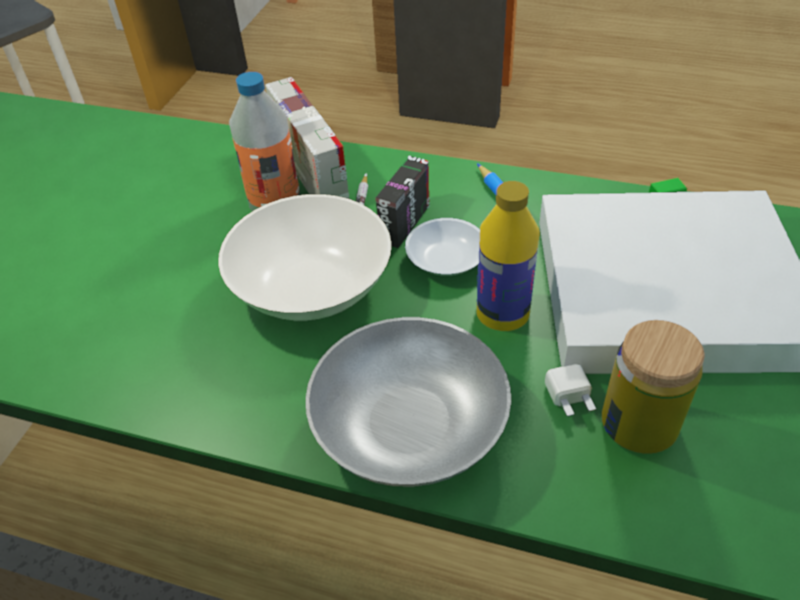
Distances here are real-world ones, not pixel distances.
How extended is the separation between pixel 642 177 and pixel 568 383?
1.529m

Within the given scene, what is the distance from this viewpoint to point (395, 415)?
0.741 metres

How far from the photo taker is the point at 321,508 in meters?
1.465

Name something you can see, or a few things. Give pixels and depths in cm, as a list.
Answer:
- bowl [305,256]: 90.1 cm
- plug [569,388]: 73.1 cm

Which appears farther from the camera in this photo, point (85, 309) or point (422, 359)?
point (85, 309)

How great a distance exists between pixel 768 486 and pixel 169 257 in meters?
0.683

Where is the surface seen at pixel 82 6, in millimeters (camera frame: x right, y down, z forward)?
(-1243, -1149, 3000)

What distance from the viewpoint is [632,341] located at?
650 mm

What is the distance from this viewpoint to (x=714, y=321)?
0.752 meters

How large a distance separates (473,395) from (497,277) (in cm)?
11.9

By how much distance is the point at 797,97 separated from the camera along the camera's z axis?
235.0cm

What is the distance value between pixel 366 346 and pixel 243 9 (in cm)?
234.9

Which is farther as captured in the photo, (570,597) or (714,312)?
(570,597)

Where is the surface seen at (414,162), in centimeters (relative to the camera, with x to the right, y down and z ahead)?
(1.7, -16.3, 91.0)

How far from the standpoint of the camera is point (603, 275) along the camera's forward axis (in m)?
0.802

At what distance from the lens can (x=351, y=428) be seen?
2.393 ft

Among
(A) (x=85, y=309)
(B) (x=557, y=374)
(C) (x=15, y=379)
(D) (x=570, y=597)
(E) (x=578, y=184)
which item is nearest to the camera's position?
(B) (x=557, y=374)

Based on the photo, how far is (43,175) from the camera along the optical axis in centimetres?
104.3
